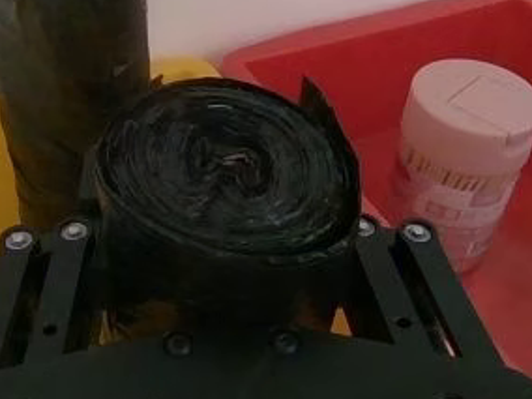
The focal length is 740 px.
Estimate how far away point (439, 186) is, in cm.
29.9
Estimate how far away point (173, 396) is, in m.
0.113
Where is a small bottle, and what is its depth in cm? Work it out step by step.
Position in the image: (474, 115)
Opposite edges: (401, 143), (515, 181)
Span in pixels = sqrt((515 - 401)^2 + (181 - 143)^2) = 120 px
Real span ≈ 4.6 cm
Distance from the camera = focal length * real span / span in pixels = 740 * 4.6 / 120 = 28.4 cm
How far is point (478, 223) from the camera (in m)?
0.306
